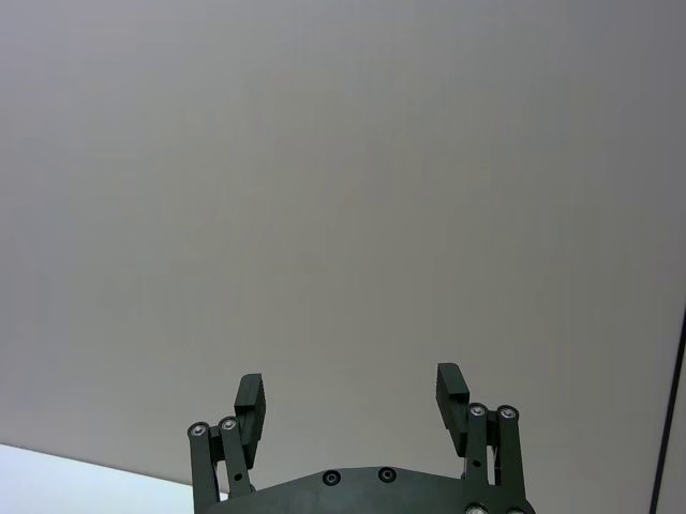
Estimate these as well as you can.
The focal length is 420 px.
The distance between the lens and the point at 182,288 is three hundred eighty-seven millimetres.
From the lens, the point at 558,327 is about three hundred millimetres away.
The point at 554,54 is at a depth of two hundred sixty-two millimetres.
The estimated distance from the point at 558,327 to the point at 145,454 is four hundred twenty-nine millimetres.
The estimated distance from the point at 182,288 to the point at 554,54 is three hundred forty-three millimetres.
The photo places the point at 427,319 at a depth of three hundred twenty-seven millimetres.
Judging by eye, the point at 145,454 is four hundred fifty-two millimetres from the camera.
